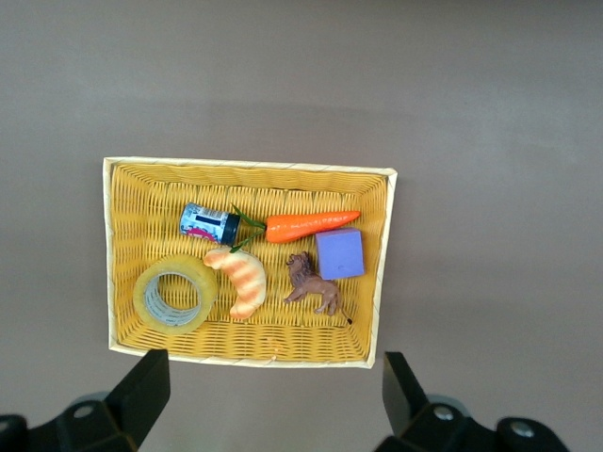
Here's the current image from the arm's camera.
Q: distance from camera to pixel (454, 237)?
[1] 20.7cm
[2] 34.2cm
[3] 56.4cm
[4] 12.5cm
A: 3
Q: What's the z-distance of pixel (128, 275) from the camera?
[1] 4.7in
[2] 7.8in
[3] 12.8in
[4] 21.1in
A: 4
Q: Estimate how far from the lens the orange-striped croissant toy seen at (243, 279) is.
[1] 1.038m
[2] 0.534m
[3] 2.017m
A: 2
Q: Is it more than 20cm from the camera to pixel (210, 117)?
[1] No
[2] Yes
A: 2
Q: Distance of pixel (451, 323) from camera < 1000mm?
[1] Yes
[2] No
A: 1
